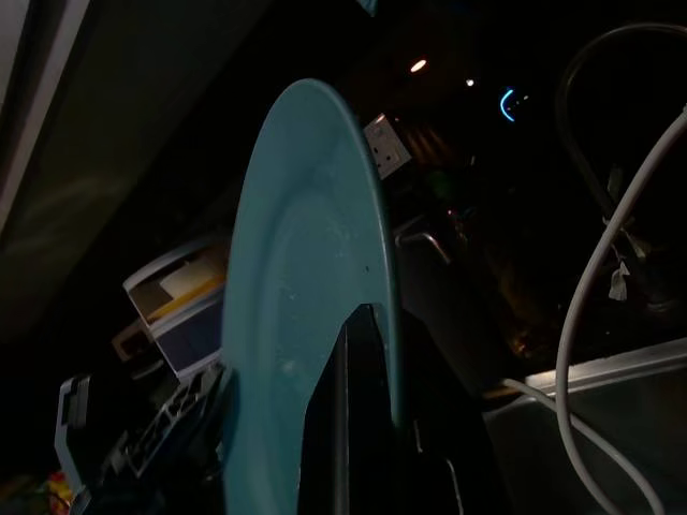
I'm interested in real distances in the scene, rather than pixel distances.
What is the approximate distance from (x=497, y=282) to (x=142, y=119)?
48.2 centimetres

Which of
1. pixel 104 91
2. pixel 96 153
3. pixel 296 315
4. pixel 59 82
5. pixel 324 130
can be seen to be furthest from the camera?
pixel 96 153

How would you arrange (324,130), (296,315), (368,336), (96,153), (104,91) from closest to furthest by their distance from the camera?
(368,336), (324,130), (296,315), (104,91), (96,153)

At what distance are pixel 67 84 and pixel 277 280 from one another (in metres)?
0.316

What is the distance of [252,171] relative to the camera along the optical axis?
0.200 m

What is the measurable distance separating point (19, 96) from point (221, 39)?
0.659 ft

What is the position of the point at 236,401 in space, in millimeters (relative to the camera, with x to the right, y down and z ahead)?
(-58, 83, 234)

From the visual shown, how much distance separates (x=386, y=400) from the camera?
71 millimetres

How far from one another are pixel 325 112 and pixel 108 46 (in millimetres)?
347

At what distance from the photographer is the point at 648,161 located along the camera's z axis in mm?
351

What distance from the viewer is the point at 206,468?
231mm

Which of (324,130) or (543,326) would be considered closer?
(324,130)

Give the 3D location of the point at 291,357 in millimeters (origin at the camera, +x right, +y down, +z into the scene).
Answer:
(-23, 47, 186)

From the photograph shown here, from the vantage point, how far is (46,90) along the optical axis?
36.8cm

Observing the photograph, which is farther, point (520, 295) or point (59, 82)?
point (520, 295)

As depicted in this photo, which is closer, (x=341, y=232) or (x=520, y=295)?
(x=341, y=232)

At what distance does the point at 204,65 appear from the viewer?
0.500m

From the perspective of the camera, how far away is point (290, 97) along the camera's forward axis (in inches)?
5.73

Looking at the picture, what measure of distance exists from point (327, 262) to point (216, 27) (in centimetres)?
39.7

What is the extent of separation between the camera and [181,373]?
20.76 inches

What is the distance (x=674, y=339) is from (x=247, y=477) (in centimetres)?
46.8

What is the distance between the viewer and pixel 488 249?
55.0 centimetres

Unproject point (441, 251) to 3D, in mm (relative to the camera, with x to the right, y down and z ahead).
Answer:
(123, 3, 546)
